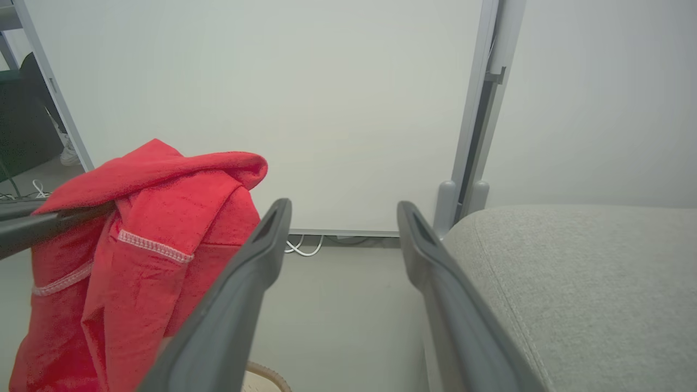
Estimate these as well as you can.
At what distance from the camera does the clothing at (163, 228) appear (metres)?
about 0.166 metres
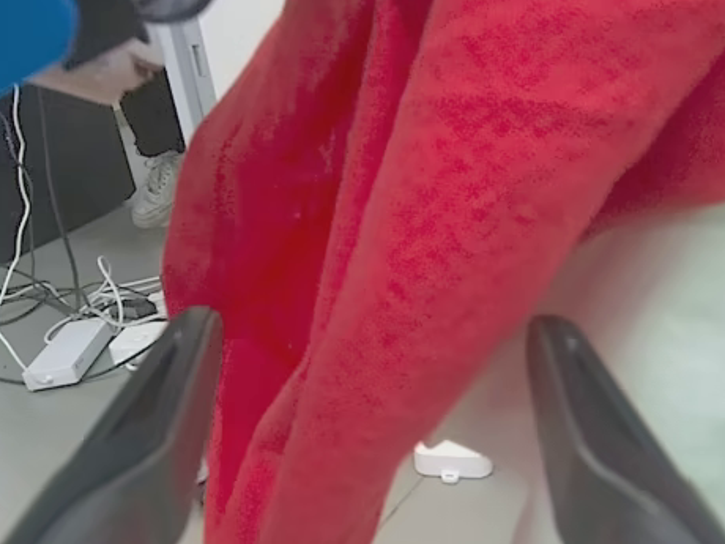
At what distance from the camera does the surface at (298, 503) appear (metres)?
about 0.116 metres
